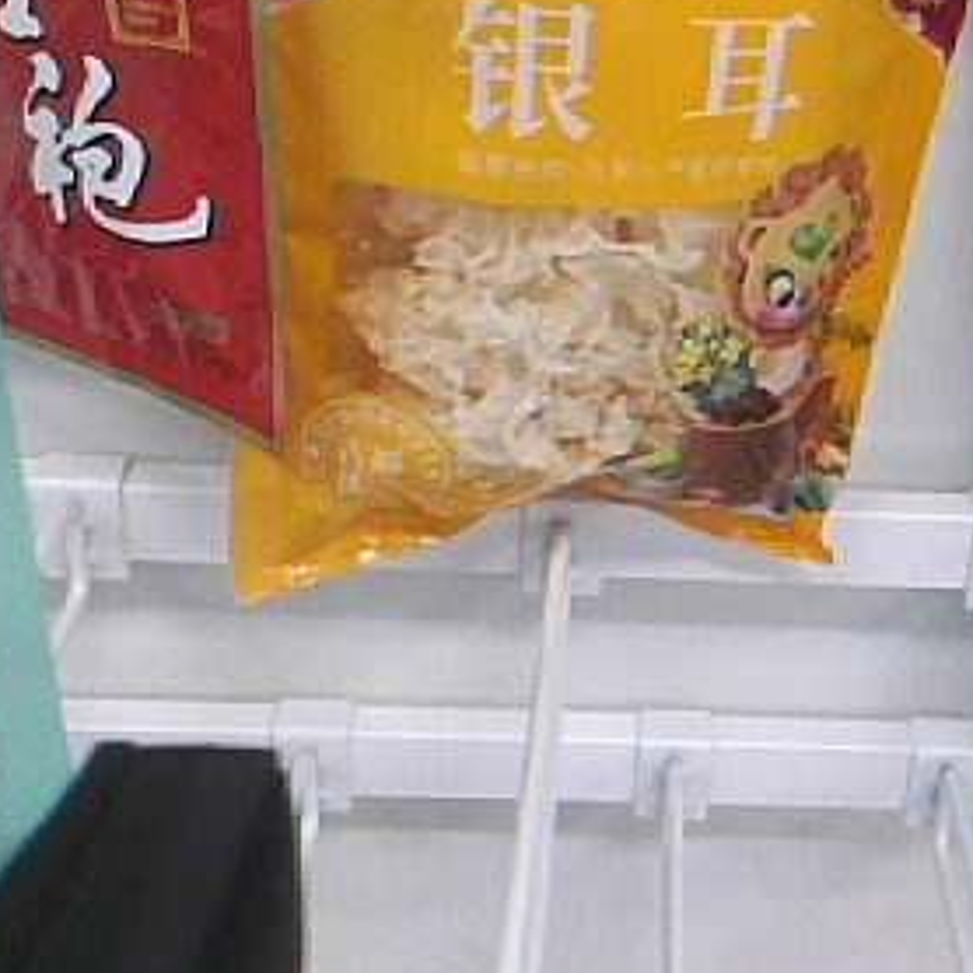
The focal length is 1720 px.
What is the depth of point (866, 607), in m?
0.585
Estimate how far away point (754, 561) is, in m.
0.546
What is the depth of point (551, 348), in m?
0.449
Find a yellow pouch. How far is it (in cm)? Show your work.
Pixel: (607, 103)
Edge pixels: (273, 83), (925, 134)
Size in the image = √((925 − 273)² + (134 − 83)²) = 654 px
Physical size ≈ 16.9 cm
Distance from the camera = focal length × physical size ÷ size in the image = 1720 × 16.9 ÷ 654 = 44.4 cm
